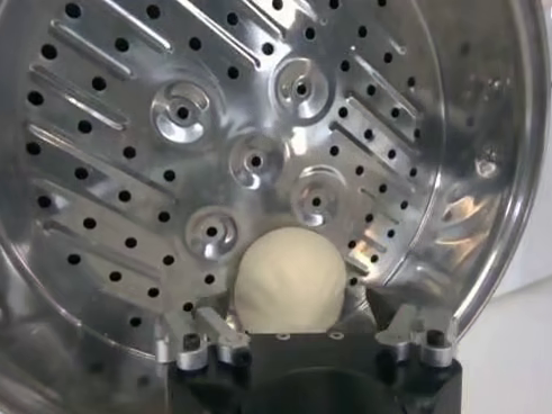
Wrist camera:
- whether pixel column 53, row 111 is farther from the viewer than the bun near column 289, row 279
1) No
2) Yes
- 1
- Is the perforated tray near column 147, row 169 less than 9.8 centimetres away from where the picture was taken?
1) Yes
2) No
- 2
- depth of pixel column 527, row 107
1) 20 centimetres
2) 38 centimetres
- 1
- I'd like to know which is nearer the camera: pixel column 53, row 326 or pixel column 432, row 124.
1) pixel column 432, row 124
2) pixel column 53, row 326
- 2
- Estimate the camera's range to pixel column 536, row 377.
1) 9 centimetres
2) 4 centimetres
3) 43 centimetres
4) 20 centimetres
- 3
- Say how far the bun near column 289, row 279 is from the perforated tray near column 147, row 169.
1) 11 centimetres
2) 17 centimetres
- 1
